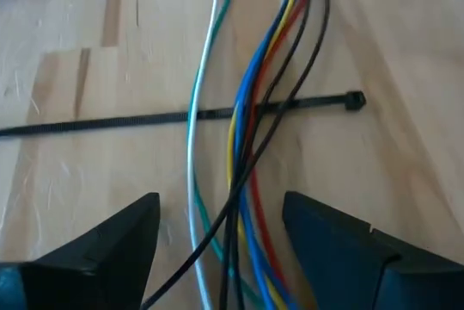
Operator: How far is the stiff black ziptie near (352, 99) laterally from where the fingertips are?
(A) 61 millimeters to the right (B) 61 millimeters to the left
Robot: (A)
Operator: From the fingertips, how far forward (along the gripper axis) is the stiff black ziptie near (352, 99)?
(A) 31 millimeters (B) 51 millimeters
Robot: (A)
